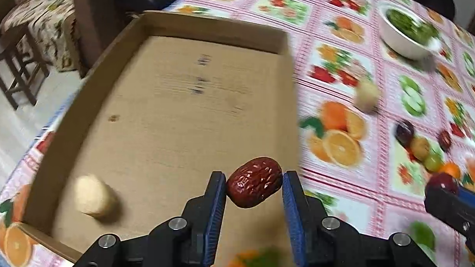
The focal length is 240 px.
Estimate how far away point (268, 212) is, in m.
0.18
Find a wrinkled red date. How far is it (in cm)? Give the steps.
Location: (254, 181)
Edges: (230, 199), (279, 163)
Span in pixels = sqrt((279 - 230)^2 + (199 - 163)^2) = 61 px
True span ≈ 3.2 cm
Depth = focal length * true span / span in pixels = 240 * 3.2 / 61 = 12.6 cm
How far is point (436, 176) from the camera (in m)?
0.13
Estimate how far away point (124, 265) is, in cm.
6.3
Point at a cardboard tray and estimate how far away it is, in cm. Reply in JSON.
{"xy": [172, 110], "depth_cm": 23.2}
